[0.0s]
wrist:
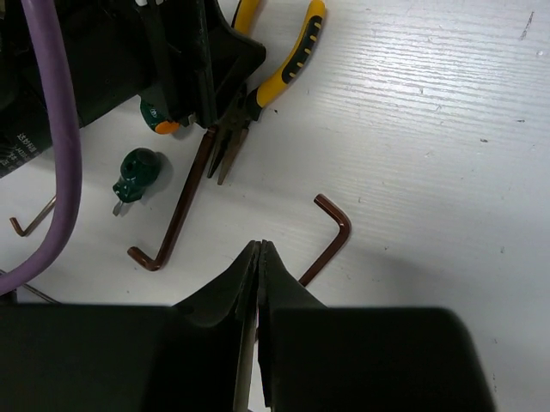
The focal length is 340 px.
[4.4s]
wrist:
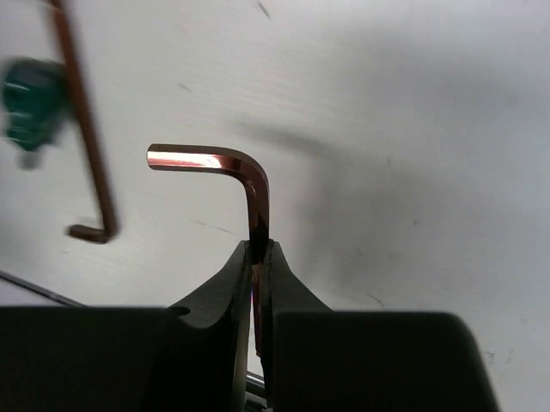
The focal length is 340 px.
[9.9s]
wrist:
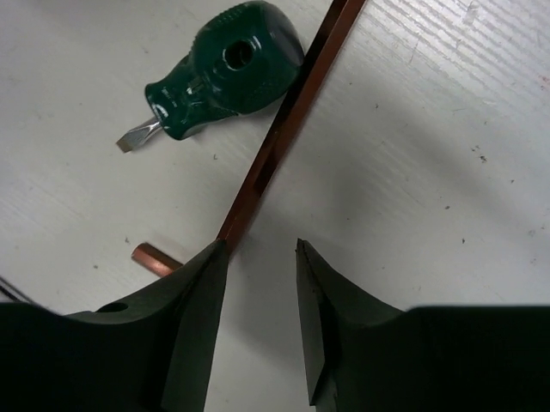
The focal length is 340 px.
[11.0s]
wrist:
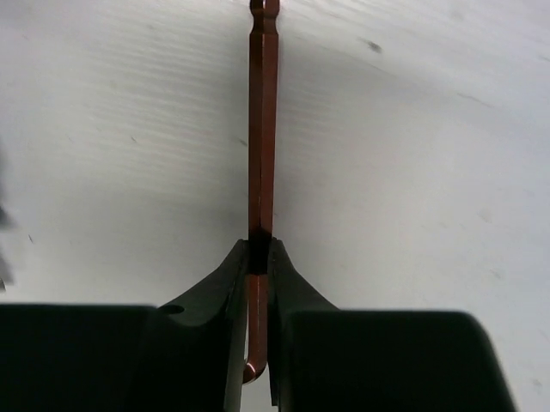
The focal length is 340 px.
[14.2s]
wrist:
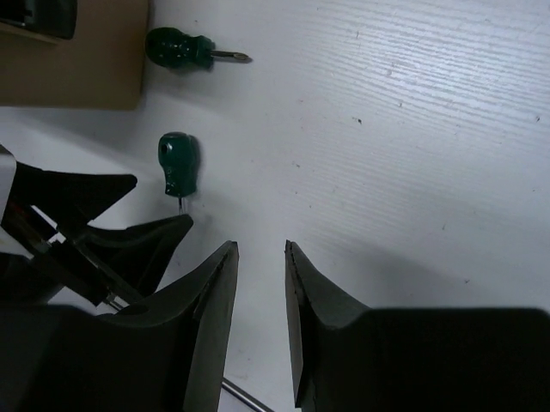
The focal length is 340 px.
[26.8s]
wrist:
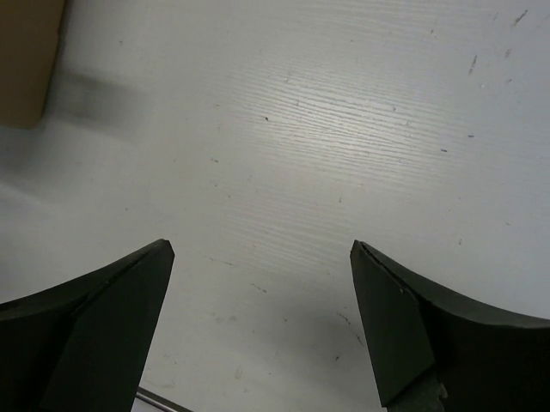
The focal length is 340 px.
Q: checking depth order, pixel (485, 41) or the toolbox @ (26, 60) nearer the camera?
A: Pixel (485, 41), by the look of it.
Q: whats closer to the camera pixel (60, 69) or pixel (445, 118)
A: Pixel (445, 118), I think.
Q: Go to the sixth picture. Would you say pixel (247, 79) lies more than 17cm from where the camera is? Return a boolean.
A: True
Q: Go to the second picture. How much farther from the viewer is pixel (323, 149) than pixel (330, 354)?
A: Looks like 15.8cm.
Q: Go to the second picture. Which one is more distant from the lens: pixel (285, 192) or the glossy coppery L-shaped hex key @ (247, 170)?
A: The farther one is pixel (285, 192).
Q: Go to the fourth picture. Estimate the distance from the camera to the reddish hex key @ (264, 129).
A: 13.4cm, roughly.
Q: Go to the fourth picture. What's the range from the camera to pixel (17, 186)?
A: About 14.4cm from the camera.
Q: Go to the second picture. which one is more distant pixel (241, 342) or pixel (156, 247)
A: Pixel (156, 247) is deeper.
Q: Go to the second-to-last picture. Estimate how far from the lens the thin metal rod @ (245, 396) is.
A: About 35.8cm.
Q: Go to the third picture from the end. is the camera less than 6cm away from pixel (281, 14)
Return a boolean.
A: False
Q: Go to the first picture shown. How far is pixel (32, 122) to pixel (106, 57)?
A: ~4.7cm
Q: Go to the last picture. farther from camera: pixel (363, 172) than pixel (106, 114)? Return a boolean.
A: False
